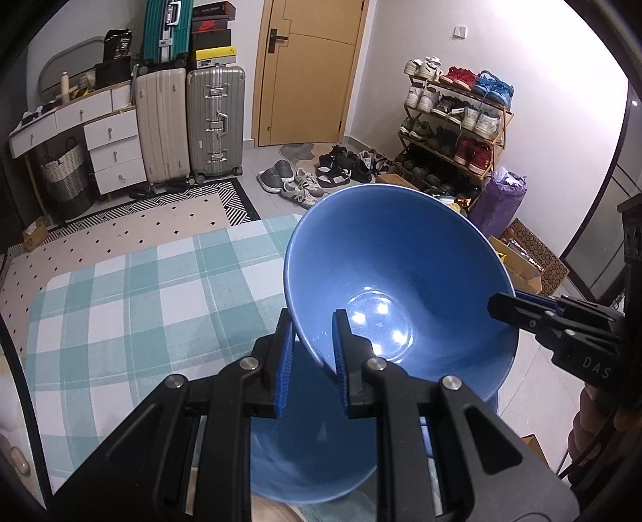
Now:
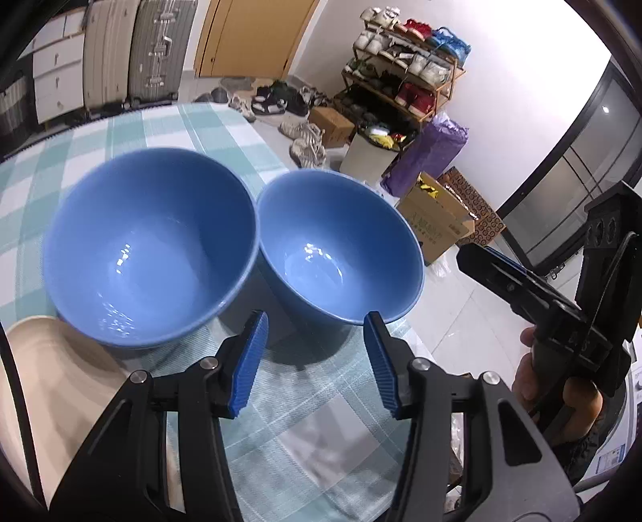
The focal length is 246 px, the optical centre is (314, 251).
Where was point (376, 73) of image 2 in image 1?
[431, 131]
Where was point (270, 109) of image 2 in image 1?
[335, 180]
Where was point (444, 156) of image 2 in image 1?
[507, 212]
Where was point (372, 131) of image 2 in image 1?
[438, 201]
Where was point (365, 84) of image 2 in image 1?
[422, 144]
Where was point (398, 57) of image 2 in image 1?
[450, 113]
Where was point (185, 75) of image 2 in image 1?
[245, 146]
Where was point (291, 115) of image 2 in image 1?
[356, 183]
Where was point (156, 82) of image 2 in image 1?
[219, 158]
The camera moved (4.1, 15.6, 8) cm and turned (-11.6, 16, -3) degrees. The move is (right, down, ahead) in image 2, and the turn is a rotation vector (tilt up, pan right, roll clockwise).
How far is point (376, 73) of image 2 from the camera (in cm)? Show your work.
Same point in image 1: (431, 131)
Lens distortion: too large to triangulate
Depth ≈ 148.6 cm
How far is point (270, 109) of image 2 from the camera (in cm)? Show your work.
Same point in image 1: (335, 180)
Lens distortion: too large to triangulate
Depth ≈ 167.3 cm
